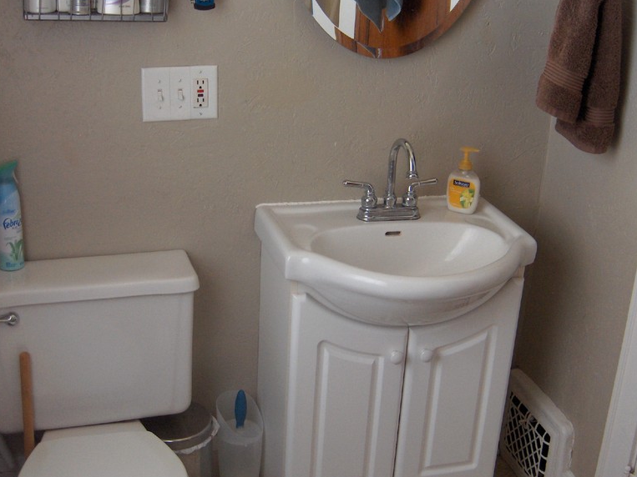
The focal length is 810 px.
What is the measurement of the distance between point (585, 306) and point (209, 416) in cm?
95

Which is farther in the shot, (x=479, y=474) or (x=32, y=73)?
(x=479, y=474)

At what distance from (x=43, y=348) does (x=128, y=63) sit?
64 cm

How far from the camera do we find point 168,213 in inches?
74.4

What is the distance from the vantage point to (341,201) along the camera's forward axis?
201 centimetres

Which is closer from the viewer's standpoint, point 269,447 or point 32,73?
point 32,73

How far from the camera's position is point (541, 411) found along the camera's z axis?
2.13 meters

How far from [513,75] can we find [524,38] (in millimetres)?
91

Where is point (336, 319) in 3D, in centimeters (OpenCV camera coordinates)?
(4, 17, 174)

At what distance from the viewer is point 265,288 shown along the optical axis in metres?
1.97

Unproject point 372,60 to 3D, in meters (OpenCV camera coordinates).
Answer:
(0.13, -0.42, 1.90)

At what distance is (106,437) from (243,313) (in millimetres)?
475

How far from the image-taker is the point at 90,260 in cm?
184

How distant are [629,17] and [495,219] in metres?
0.53

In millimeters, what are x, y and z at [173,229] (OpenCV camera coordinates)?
(-343, -21, 1908)

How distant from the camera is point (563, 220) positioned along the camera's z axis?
2.04 m

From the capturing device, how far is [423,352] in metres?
1.81

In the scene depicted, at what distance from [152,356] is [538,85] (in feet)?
3.43

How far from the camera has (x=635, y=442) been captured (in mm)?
1792

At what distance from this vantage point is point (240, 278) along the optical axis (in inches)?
79.0
